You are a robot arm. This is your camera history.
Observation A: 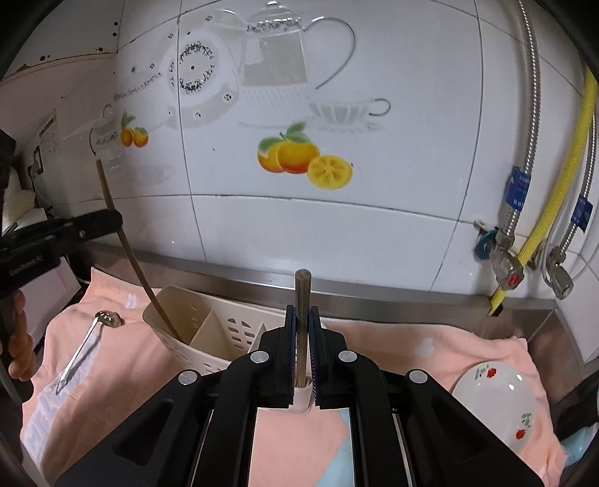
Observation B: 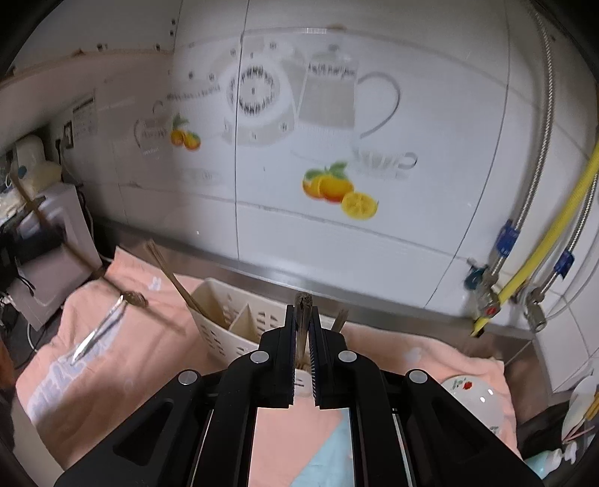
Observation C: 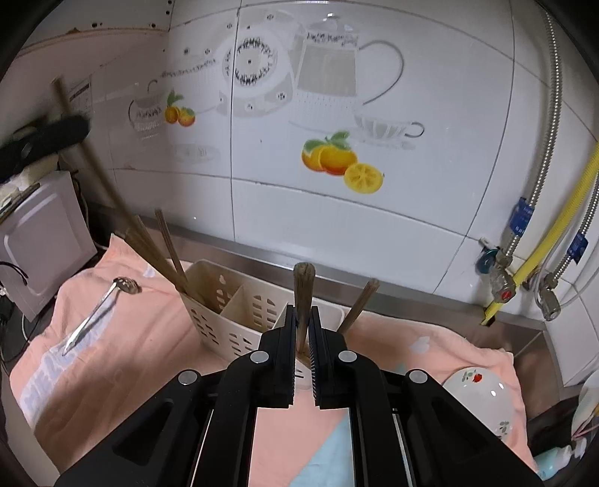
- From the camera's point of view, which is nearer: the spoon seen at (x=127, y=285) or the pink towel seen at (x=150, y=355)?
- The pink towel.
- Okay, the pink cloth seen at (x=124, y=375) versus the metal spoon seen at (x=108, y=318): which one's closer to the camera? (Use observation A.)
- The pink cloth.
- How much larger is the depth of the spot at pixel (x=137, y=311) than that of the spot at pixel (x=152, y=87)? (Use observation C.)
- ~11.7 cm.
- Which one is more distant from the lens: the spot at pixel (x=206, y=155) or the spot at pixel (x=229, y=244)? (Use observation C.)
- The spot at pixel (x=229, y=244).
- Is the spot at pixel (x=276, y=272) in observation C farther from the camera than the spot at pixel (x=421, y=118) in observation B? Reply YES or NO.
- YES.
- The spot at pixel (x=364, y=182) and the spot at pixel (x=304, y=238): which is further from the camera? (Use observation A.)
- The spot at pixel (x=304, y=238).
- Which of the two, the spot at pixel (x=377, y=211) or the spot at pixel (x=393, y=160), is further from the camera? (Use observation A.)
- The spot at pixel (x=377, y=211).
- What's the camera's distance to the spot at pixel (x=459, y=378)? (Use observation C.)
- ~27.7 cm.
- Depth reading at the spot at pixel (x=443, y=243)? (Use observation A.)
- ~23.7 cm.
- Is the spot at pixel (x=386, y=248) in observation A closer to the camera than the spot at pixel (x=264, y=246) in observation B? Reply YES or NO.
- YES.
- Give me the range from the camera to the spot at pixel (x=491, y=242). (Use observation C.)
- ~23.2 cm.
